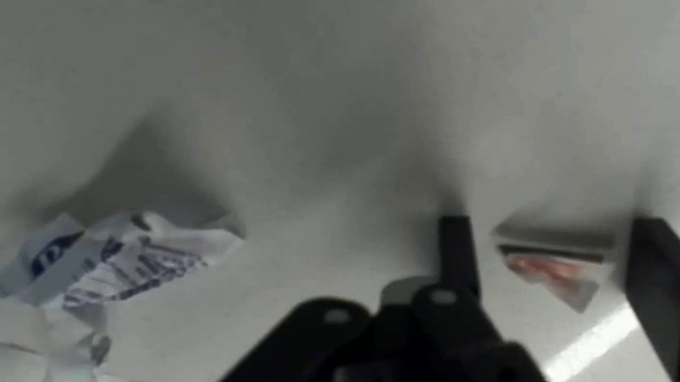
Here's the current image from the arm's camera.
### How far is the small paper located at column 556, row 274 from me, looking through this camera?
Roughly 16.8 centimetres.

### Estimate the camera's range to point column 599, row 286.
Roughly 16.8 centimetres.

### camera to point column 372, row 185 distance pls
16.7 centimetres from the camera.

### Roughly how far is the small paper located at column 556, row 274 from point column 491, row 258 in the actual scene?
That's roughly 1.6 centimetres.

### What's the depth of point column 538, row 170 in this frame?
The depth is 16.3 centimetres.

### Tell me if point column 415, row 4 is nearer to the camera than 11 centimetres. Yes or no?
No

